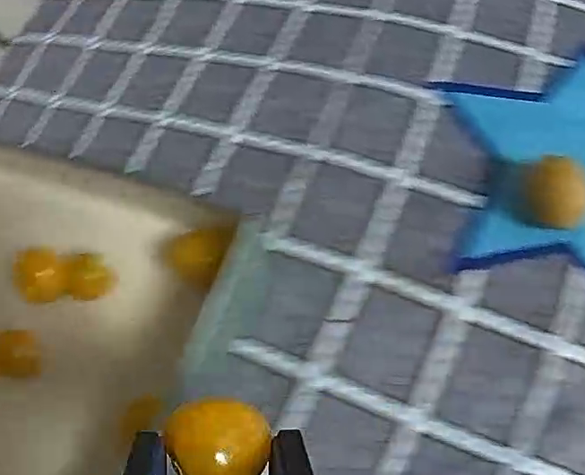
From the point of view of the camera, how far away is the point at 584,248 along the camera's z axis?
7.43 inches

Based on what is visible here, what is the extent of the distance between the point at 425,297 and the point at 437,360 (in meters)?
0.023

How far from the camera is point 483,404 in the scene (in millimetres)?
175

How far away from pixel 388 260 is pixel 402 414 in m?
0.057

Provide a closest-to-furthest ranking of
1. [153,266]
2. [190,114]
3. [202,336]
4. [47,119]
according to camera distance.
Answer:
[202,336] → [153,266] → [190,114] → [47,119]

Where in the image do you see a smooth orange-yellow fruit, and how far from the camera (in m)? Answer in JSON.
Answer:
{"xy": [217, 445], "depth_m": 0.107}

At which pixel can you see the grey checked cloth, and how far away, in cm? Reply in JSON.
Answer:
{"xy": [408, 417], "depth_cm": 17.9}

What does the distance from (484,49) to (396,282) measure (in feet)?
0.396

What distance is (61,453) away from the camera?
19.5 cm

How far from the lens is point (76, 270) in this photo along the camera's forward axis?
21.2cm

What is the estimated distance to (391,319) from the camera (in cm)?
19.5

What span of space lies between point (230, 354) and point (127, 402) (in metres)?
0.045

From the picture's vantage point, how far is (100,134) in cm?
26.3

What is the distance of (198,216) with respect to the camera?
8.08 inches

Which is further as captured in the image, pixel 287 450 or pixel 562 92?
pixel 562 92

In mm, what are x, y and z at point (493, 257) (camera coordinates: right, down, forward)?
(75, 6, 196)

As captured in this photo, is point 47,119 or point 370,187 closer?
point 370,187

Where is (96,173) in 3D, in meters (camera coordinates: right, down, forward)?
(-0.079, -0.028, 0.215)

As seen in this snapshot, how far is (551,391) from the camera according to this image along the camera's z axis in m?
0.172
